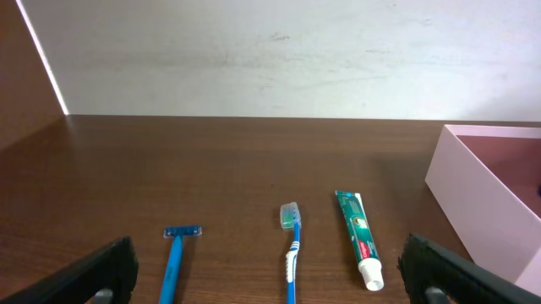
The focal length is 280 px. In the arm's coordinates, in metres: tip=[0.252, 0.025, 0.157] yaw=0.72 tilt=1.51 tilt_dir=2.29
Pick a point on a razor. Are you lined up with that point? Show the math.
Razor: at (175, 257)
Where the gripper would land if lowered straight down: below the image
Gap right in the image ~ -0.099 m
Gap up in the image ~ 0.123 m
Image right, in the arm's axes = (cos(yaw), sin(yaw)) = (cos(0.72), sin(0.72)) = (0.752, 0.659)
Image up, in the arm's axes = (-sin(yaw), cos(yaw)) = (-0.659, 0.752)
Move = gap right * image right + gap up * image up = -0.099 * (0.752, 0.659) + 0.123 * (-0.659, 0.752) = (-0.156, 0.027) m
Goal = tip + move = (0.252, 0.025) + (-0.156, 0.027) = (0.096, 0.052) m
Length of the move = sqrt((-0.156)**2 + 0.027**2) = 0.158 m
Lined up (within 0.02 m)? 0.158 >= 0.02, so no
